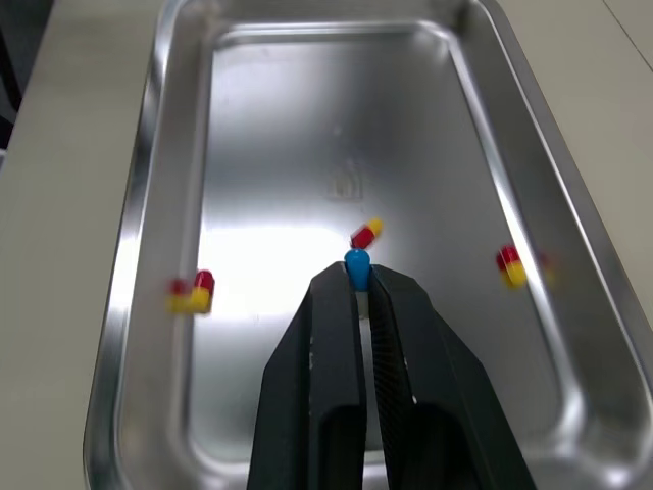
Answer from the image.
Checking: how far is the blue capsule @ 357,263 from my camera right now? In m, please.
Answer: 0.099 meters.
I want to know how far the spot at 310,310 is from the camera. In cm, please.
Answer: 7.6 centimeters.
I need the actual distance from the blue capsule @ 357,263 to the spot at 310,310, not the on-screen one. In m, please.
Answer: 0.027 meters.
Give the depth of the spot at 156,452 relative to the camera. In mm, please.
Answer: 144 millimeters.
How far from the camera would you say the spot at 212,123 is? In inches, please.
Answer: 9.1 inches.
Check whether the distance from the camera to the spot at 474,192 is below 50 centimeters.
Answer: Yes.
